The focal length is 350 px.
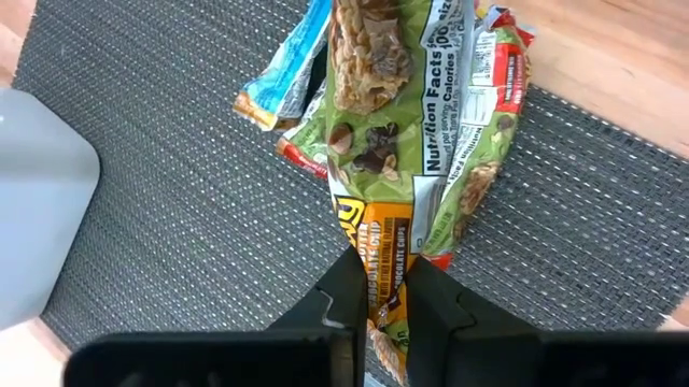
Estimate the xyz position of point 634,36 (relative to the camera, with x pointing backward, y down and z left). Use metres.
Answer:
(-0.162, -0.076, -0.135)

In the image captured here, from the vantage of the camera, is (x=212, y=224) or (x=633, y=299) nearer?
(x=633, y=299)

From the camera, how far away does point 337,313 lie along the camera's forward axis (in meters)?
0.063

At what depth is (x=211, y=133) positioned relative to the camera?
24.3 cm

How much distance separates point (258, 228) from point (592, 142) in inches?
7.77

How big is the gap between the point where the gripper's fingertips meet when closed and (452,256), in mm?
99

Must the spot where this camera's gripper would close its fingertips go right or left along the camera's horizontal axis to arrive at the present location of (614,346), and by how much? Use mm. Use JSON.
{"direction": "right", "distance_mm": 17}

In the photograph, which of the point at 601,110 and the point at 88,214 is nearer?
the point at 601,110

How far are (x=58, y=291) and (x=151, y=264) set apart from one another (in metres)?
0.113

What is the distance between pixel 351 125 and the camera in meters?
0.084

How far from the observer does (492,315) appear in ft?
0.205

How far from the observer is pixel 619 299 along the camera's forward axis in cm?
17.0

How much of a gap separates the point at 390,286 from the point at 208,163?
19.8cm

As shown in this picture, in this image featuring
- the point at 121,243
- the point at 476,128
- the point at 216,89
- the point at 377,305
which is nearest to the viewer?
the point at 377,305

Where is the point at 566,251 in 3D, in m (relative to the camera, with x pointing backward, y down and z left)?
(-0.176, 0.028, -0.112)

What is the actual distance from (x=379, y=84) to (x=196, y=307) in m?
0.237

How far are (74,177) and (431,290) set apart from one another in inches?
11.48

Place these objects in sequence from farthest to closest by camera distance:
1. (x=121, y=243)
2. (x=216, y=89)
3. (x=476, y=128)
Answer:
(x=121, y=243) → (x=216, y=89) → (x=476, y=128)

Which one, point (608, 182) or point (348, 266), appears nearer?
point (348, 266)

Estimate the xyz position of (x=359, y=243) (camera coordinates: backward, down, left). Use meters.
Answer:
(-0.086, 0.012, -0.003)

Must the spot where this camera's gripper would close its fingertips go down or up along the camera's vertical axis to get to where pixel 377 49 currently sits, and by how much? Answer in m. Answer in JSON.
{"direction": "up", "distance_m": 0.053}

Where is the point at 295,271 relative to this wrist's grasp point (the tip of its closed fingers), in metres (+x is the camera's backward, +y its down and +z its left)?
(-0.118, 0.030, 0.044)

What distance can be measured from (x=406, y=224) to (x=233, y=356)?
0.189ft

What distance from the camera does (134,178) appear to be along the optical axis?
0.882 ft

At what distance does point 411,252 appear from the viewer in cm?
8.7

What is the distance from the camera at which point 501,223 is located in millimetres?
185

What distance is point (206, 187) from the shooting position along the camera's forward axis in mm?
247
